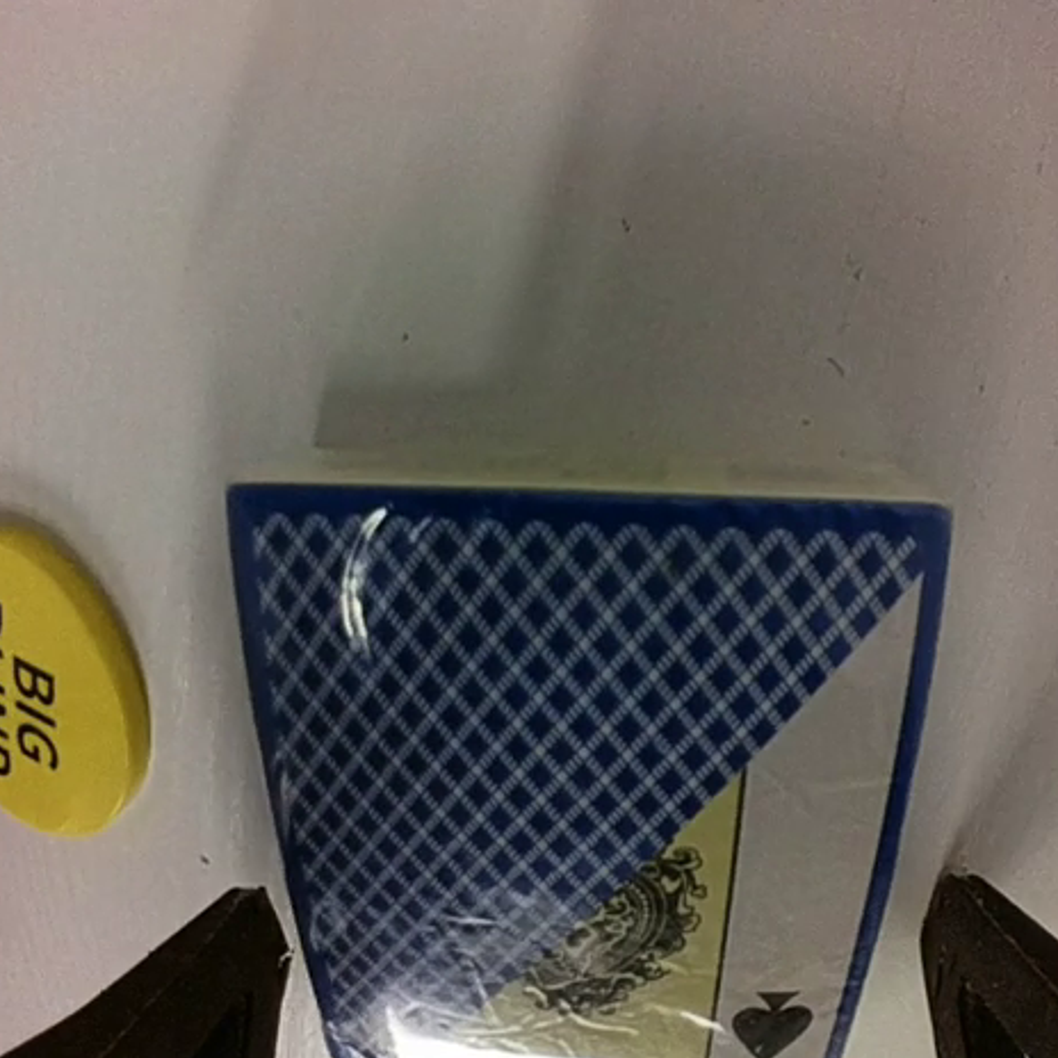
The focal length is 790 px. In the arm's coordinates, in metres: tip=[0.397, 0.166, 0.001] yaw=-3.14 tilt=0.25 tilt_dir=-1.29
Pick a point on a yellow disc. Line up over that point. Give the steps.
Yellow disc: pixel (21, 648)
Going straight down, the gripper lands at: (601, 941)
Error right in the picture: about -0.083 m
Error up in the picture: about 0.037 m
Picture right, in the arm's axes = (cos(yaw), sin(yaw)) = (cos(-3.14), sin(-3.14)) = (-1.000, -0.002)
Picture up, in the arm's axes = (-sin(yaw), cos(yaw)) = (0.002, -1.000)
Move = error right * picture right + error up * picture up = -0.083 * (-1.000, -0.002) + 0.037 * (0.002, -1.000) = (0.083, -0.037) m
Goal = tip + move = (0.397, 0.166) + (0.083, -0.037) = (0.480, 0.129) m
Distance to move = sqrt(0.083^2 + (-0.037)^2) = 0.091 m
Already lined up (within 0.02 m)? 0.091 >= 0.02, so no
